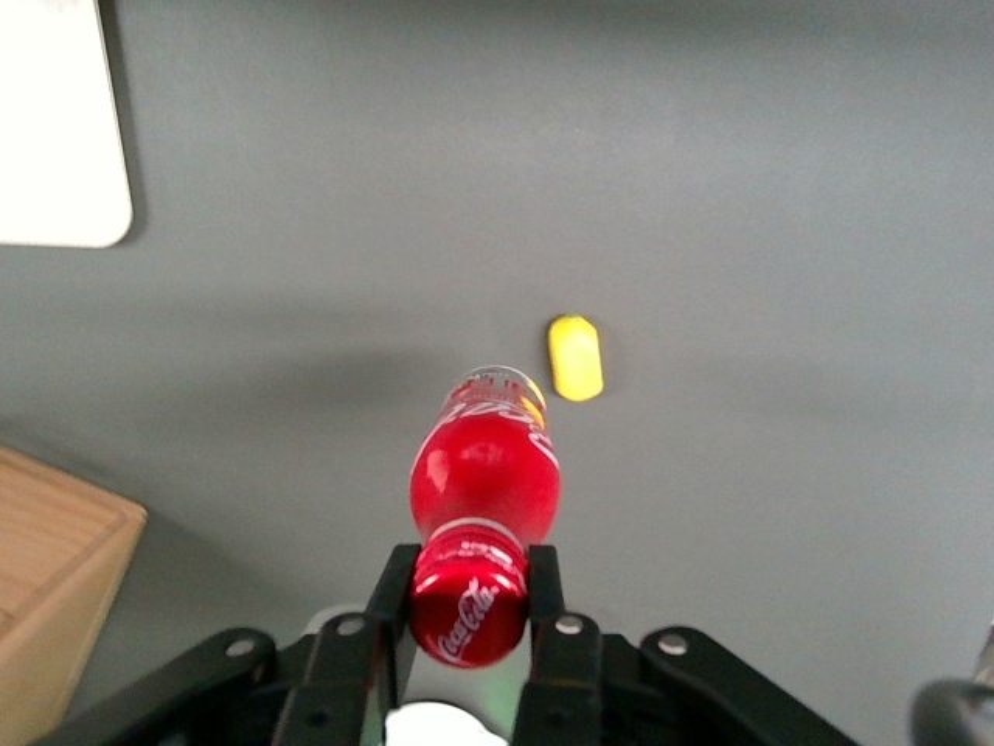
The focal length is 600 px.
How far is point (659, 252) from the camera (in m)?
0.540
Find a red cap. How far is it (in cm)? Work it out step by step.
Pixel: (471, 594)
Endpoints: (466, 667), (473, 523)
Size in the image = √((473 − 466)² + (667 − 523)²) = 144 px
Physical size ≈ 3.0 cm
Distance from the camera = focal length × physical size / size in the image = 600 × 3.0 / 144 = 12.5 cm
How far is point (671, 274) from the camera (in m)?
0.548
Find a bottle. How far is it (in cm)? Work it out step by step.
Pixel: (485, 474)
Endpoints: (413, 516), (553, 516)
Size in the image = 553 − 413 = 140 px
Physical size ≈ 4.3 cm
Distance from the camera = focal length × physical size / size in the image = 600 × 4.3 / 140 = 18.4 cm
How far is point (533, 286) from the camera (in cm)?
54.7
